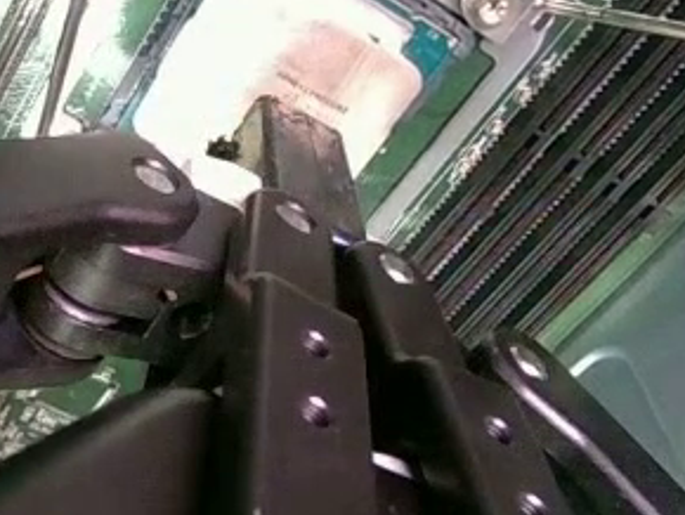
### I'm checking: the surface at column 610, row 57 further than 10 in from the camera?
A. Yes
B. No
B

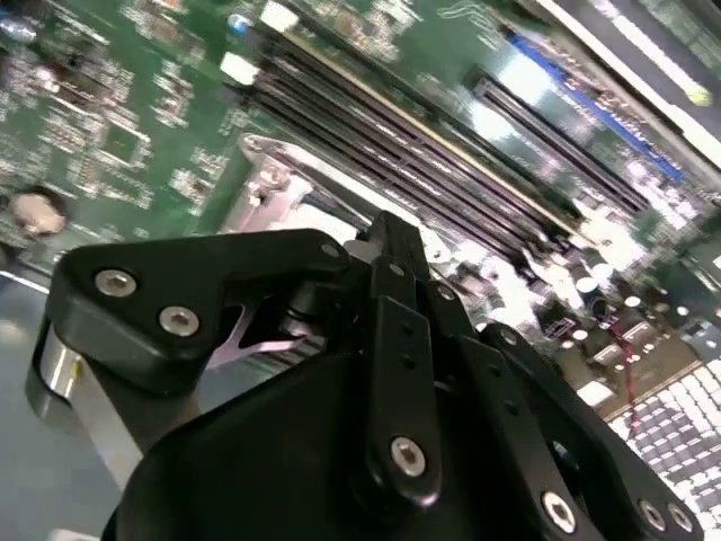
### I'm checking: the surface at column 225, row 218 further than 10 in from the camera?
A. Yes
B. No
B

